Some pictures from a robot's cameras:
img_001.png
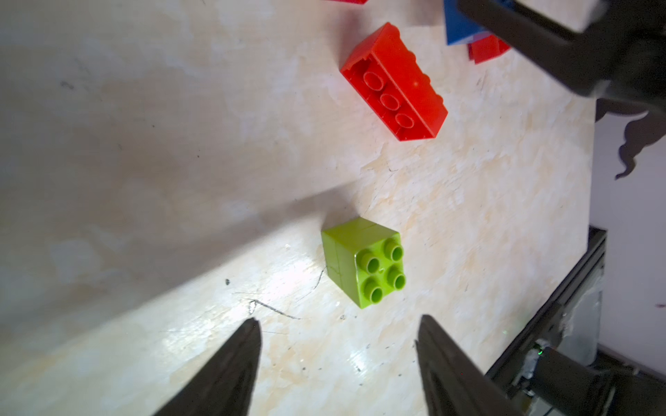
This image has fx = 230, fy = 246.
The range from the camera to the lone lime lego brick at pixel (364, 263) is 0.116 meters.
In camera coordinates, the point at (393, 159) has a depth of 0.172 meters.
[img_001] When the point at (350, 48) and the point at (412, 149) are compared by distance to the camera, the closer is the point at (350, 48).
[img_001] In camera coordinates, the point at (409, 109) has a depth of 0.143 meters.
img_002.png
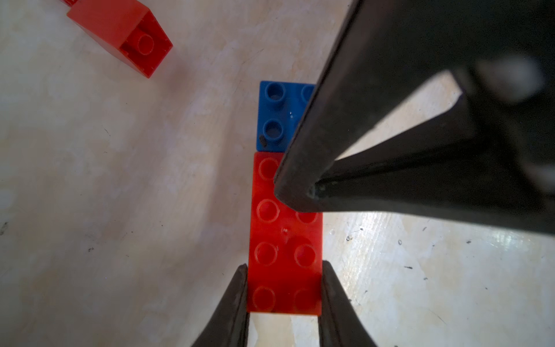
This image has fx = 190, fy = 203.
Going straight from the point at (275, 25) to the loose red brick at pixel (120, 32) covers 0.108 meters.
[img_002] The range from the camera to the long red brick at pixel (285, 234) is 0.082 meters.
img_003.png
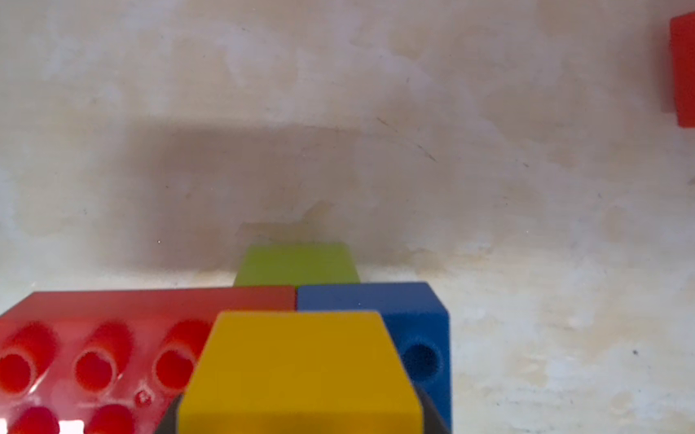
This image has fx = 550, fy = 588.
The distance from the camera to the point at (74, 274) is 0.171 meters.
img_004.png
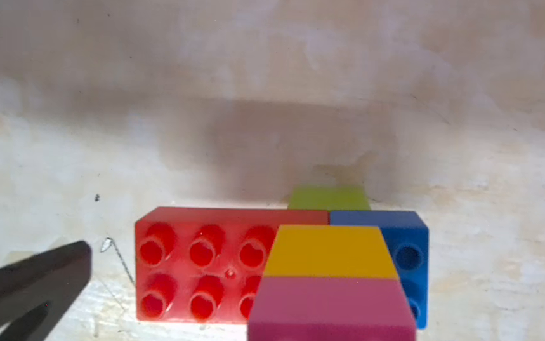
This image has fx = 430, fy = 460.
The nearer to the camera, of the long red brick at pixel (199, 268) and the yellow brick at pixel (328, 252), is the yellow brick.
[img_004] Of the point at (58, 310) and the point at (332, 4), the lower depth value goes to the point at (58, 310).
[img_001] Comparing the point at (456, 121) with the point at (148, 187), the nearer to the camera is the point at (148, 187).
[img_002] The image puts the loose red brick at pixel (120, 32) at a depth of 0.119 meters.
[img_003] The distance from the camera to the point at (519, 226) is 0.181 meters.
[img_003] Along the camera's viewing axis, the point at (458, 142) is 0.175 meters out.
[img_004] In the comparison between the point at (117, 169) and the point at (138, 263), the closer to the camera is the point at (138, 263).
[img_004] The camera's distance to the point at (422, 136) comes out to 0.186 meters.
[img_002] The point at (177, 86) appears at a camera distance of 0.148 meters.
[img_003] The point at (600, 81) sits 0.176 meters from the camera.
